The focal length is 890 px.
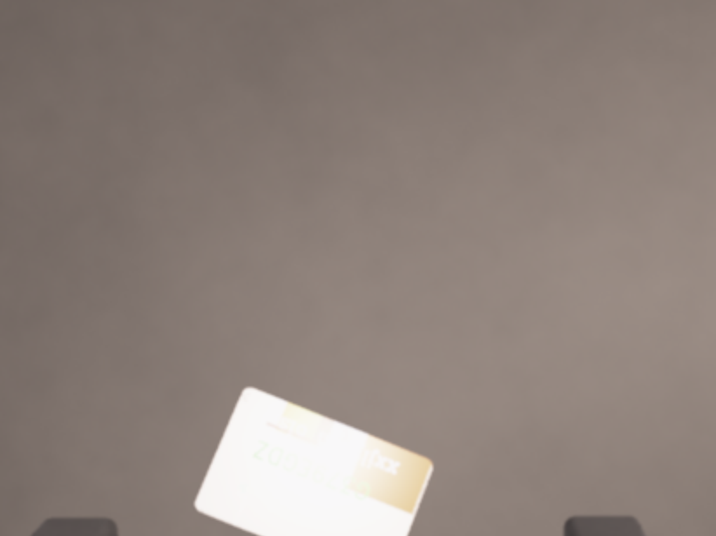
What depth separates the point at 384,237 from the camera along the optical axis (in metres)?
0.39

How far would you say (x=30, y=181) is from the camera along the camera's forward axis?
392mm

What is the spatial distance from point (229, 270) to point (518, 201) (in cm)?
13.1

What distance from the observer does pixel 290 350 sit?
15.02 inches

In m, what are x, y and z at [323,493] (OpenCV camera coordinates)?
(-0.014, 0.094, 0.370)

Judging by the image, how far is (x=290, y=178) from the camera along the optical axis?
0.40m

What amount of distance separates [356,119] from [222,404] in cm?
13.9

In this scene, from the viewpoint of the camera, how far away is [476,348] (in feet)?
1.26

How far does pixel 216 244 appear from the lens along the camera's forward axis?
38.9cm

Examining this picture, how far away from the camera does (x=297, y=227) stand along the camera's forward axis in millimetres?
391

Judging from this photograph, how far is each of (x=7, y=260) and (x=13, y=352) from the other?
3.9 cm

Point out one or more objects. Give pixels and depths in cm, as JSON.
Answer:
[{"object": "card", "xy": [314, 486], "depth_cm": 37.1}]

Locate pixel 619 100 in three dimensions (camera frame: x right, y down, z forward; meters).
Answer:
(0.121, -0.078, 0.406)

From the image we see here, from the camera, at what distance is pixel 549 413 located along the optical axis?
37.9cm
